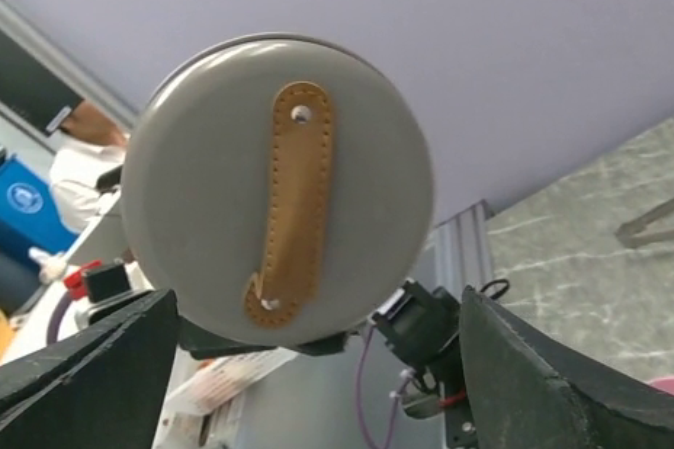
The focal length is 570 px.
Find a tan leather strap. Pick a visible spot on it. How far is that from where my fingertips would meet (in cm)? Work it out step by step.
Where the fingertips would meet: at (315, 301), depth ≈ 14.9 cm
Tan leather strap: at (285, 284), depth ≈ 18.6 cm
Forward = object depth − fingertip depth = 18.6 − 14.9 = 3.7 cm
Right of the fingertips ≈ -1.1 cm
Down from the fingertips ≈ -0.1 cm
Straight-line distance = √(forward² + right² + down²) = √(3.7² + (-1.1)² + (-0.1)²) = 3.9 cm
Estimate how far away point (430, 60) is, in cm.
75.0
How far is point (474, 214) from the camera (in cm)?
88.2
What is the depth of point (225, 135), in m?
0.18
